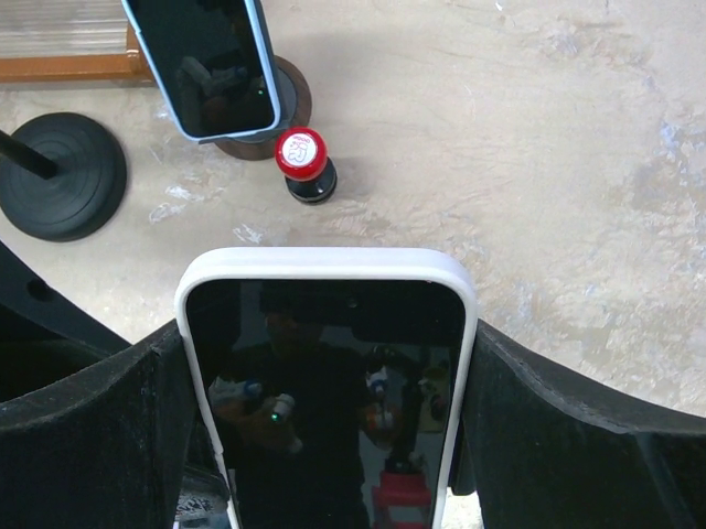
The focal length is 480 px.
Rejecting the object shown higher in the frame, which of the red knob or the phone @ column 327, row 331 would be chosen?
the phone
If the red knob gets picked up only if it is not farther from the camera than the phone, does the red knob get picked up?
no
